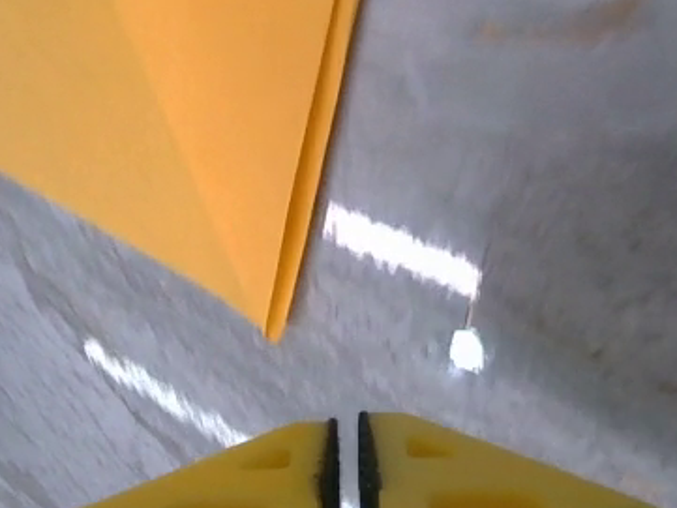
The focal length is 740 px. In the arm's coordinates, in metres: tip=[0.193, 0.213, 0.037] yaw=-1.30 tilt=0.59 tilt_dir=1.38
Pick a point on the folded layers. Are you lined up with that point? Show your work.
Folded layers: at (171, 4)
Spot straight below the gripper: (436, 364)
Gap right in the picture ≈ -0.049 m
Gap up in the picture ≈ 0.057 m
Picture right, in the arm's axes = (cos(yaw), sin(yaw)) = (cos(-1.30), sin(-1.30)) = (0.267, -0.964)
Picture up, in the arm's axes = (-sin(yaw), cos(yaw)) = (0.964, 0.267)
Move = gap right · picture right + gap up · picture up = -0.049 · (0.267, -0.964) + 0.057 · (0.964, 0.267) = (0.042, 0.062) m
Goal = tip + move = (0.193, 0.213) + (0.042, 0.062) = (0.235, 0.275) m
Distance to move = √(0.042² + 0.062²) = 0.075 m
Lined up (within 0.02 m)? 0.075 ≥ 0.02, so no
